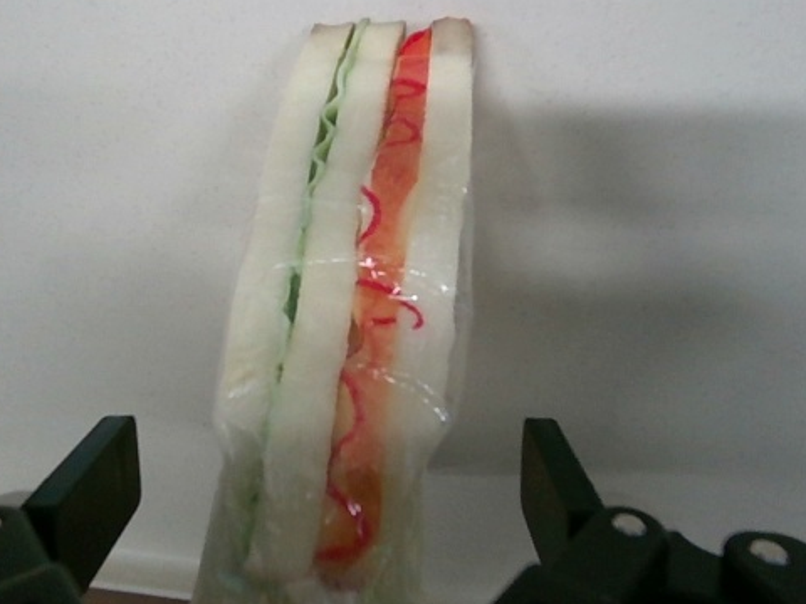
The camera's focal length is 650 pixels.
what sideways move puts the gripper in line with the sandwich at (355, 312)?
right: 0.6 centimetres
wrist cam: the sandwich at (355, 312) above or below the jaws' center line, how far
up: 3.7 centimetres
